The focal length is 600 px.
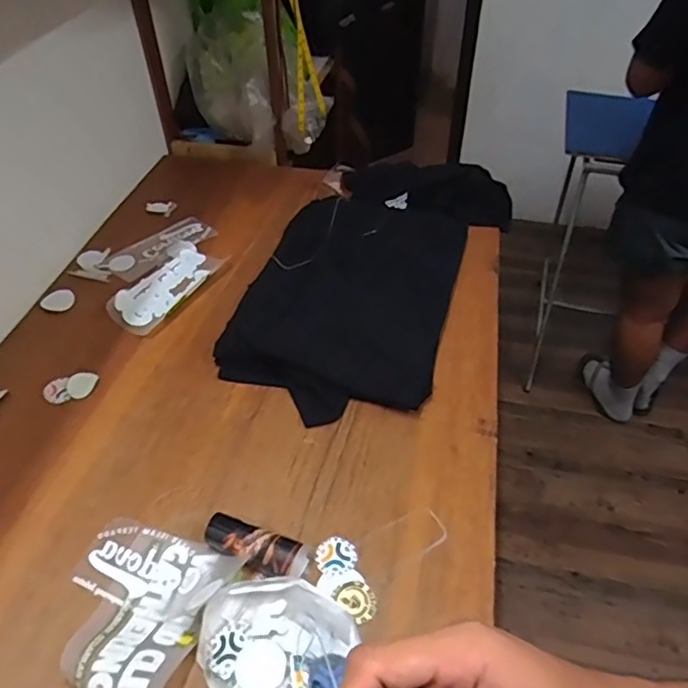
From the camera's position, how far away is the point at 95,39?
137.1 centimetres

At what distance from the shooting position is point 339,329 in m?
1.11

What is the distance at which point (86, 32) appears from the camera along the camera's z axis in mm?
1348

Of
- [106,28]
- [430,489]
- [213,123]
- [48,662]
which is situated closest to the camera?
[48,662]

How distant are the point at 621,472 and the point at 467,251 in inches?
39.65

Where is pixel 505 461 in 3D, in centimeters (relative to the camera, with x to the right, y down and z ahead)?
(49.7, 36.1, 184.2)

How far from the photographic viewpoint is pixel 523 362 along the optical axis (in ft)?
6.94

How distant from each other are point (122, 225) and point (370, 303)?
63.5 cm

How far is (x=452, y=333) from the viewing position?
116.7cm

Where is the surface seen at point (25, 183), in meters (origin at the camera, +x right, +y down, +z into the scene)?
(-0.662, -0.333, 1.240)

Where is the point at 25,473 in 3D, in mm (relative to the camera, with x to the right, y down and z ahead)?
(-488, 199, 917)

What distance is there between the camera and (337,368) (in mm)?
1037

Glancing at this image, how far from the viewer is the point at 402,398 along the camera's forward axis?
1.03 metres

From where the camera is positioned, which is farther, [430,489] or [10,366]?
[10,366]

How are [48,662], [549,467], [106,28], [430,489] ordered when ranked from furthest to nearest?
[549,467], [106,28], [430,489], [48,662]

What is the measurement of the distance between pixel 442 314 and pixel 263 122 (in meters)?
0.71

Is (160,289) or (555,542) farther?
(555,542)

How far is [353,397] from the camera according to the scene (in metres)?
1.02

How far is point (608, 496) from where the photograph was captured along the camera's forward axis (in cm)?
179.5

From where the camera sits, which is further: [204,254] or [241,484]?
[204,254]

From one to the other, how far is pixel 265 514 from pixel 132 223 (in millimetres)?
838

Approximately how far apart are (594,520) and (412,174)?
3.679ft

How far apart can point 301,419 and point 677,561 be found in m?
1.30
